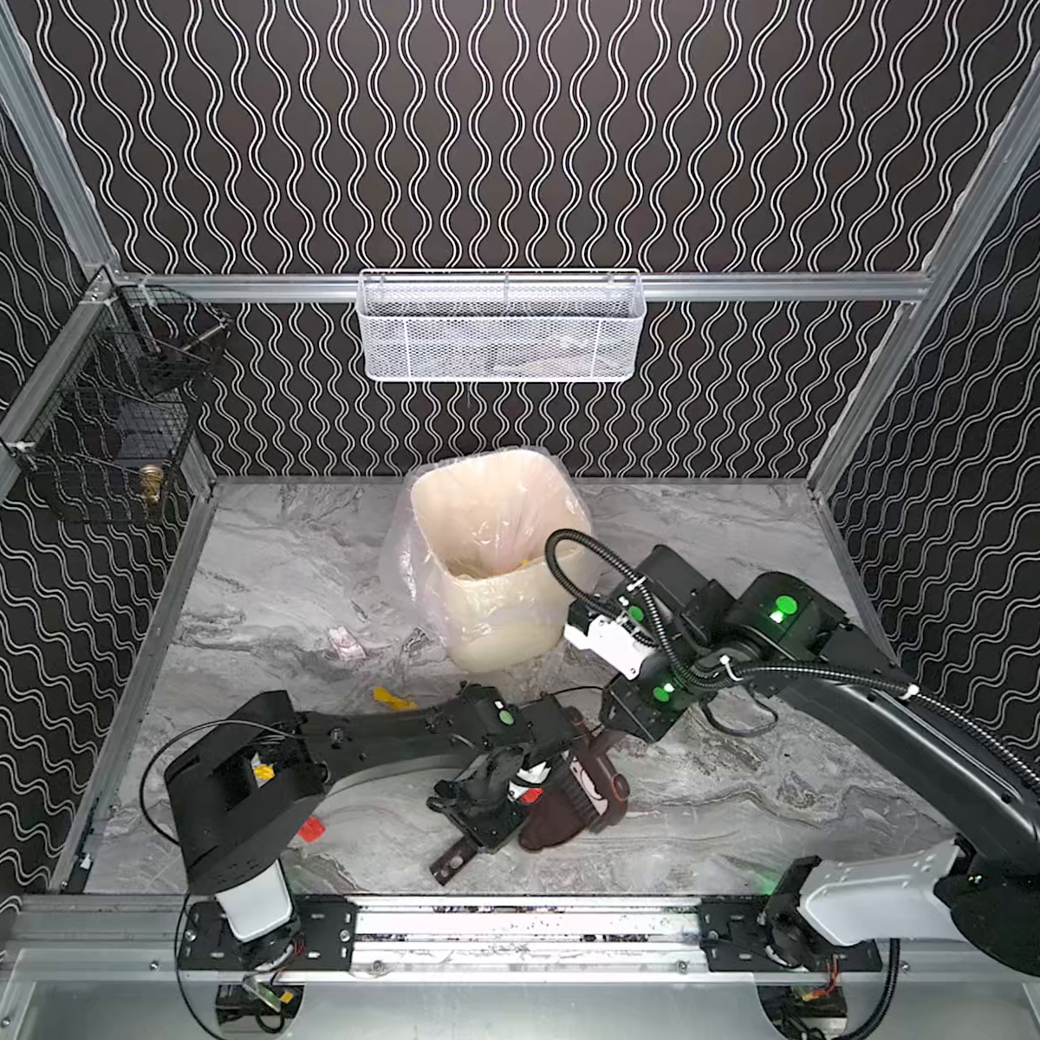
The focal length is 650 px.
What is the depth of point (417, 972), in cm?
74.7
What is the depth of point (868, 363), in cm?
107.0
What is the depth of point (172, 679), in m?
0.97
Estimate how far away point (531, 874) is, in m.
0.81
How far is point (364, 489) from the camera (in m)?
1.22
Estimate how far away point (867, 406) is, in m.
1.09
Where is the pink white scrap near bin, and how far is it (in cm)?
(347, 646), 99.7 cm
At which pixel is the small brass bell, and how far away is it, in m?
(152, 475), 0.831 m
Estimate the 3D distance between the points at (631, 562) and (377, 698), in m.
0.49
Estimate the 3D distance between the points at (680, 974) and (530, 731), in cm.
35.3
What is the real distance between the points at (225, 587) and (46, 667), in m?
0.30
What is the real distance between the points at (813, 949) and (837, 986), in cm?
13.3
